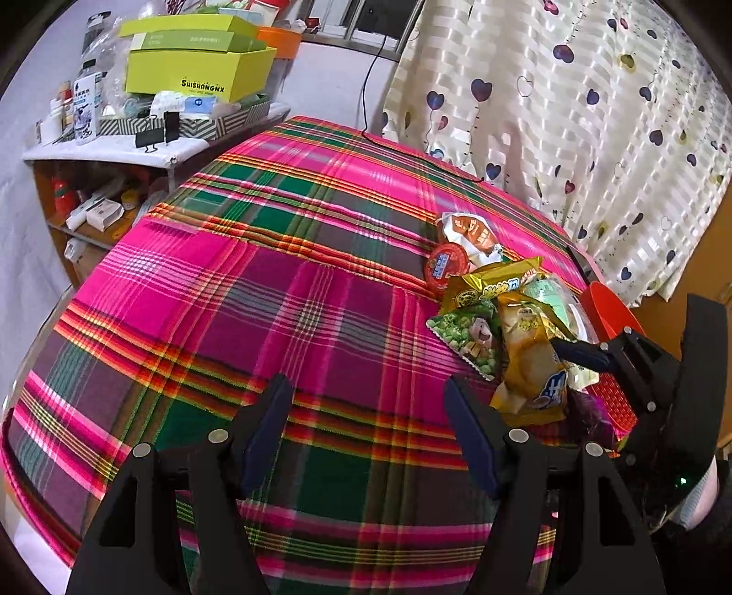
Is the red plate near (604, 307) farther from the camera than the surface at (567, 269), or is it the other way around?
The surface at (567, 269).
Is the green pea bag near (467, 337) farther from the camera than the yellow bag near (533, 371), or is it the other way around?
The green pea bag.
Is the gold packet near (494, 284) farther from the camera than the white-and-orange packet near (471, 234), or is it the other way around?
The white-and-orange packet.
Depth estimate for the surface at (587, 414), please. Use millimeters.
171 millimeters.
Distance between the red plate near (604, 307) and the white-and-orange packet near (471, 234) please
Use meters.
0.307 meters.
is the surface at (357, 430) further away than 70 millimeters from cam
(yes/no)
Yes.
